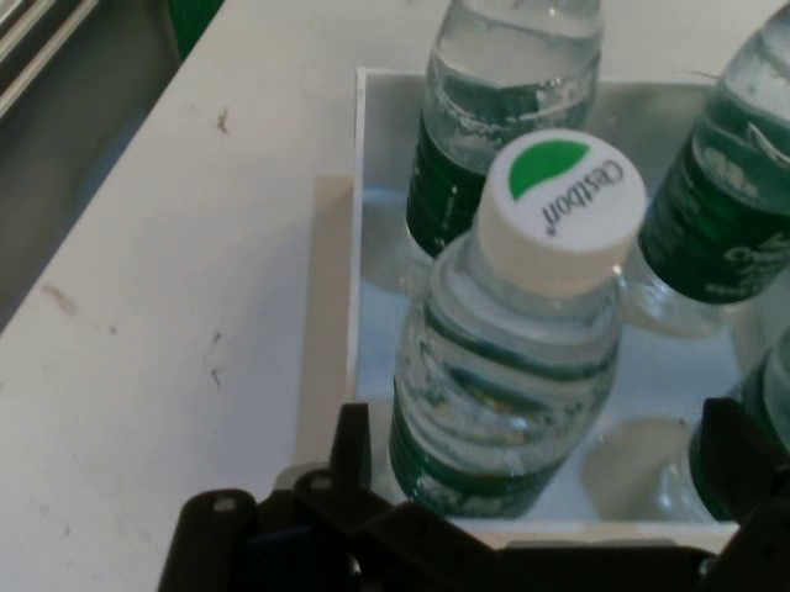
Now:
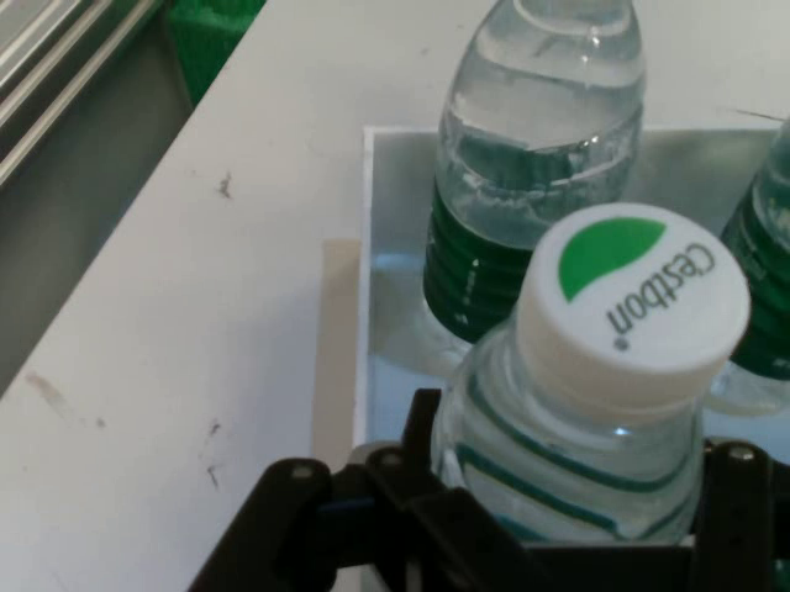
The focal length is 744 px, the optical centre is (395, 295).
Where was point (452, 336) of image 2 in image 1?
[431, 259]
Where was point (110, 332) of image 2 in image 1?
[119, 251]
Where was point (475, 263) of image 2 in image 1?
[454, 189]
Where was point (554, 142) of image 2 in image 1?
[525, 81]
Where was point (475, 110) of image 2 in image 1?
[459, 53]
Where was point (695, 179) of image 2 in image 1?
[648, 128]
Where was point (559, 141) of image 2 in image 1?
[529, 81]
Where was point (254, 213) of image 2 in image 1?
[250, 149]
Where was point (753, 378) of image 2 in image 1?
[689, 302]
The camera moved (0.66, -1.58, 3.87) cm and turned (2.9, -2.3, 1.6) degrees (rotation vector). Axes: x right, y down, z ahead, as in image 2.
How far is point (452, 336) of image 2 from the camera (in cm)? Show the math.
Match in image 1: (431, 259)
Lens distortion: small
With the camera's turn undone = (431, 259) rotated by (-2.9, 2.3, -1.6) degrees = (460, 295)
Parallax in y = 295 - 336 = -41 px
Pixels from centre = 295 - 295 = 0 px
Depth = (focal length * move down - pixels from centre * move ahead) / parallax = (744 * (-1.58) - 0 * 3.87) / (-41) = (-1175.52 - 0) / (-41) = -1175.52 / (-41) = 28.7 cm
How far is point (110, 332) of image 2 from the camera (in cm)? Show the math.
Match in image 1: (119, 251)
Lens distortion: small
With the camera's turn undone = (119, 251) rotated by (-2.9, 2.3, -1.6) degrees = (152, 296)
Parallax in x = 152 - 110 = 42 px
Pixels from centre = 152 - 395 = -243 px
Depth = (focal length * move right - pixels from centre * move ahead) / parallax = (744 * 0.66 - (-243) * 3.87) / 42 = (491.04 - (-940.41)) / 42 = 1431.45 / 42 = 34.1 cm
